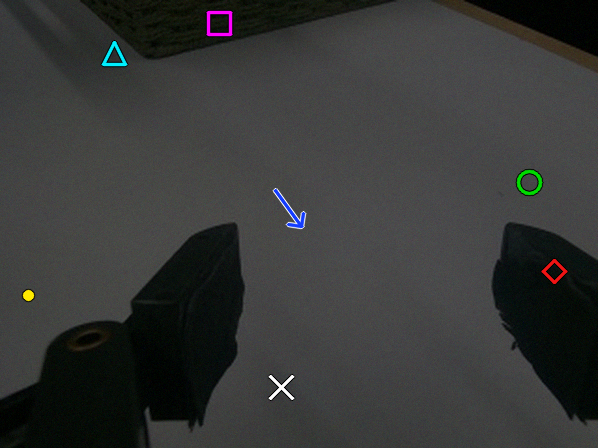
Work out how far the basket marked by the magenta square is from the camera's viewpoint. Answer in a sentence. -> The camera is 336 mm from the basket marked by the magenta square.
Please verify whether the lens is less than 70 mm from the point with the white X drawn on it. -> No
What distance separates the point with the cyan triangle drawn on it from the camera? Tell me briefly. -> Looks like 323 mm.
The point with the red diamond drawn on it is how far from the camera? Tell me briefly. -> Around 74 mm.
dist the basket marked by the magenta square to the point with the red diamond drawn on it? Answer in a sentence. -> That's roughly 333 mm.
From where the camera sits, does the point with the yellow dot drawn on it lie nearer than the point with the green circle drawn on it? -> Yes
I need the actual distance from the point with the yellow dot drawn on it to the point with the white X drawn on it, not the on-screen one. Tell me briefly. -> Roughly 112 mm.
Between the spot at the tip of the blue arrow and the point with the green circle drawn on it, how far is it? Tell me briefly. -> Roughly 148 mm.
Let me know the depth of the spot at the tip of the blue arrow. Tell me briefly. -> About 210 mm from the camera.
